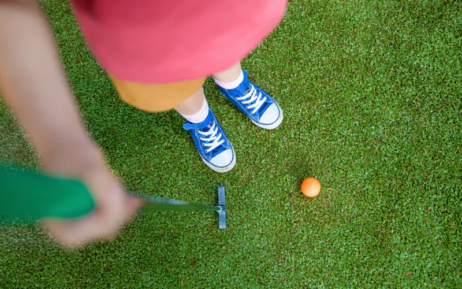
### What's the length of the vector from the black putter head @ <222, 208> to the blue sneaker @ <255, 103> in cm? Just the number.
24.2

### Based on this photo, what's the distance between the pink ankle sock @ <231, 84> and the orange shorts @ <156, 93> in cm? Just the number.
29.9

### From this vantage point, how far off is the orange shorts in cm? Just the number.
64.2

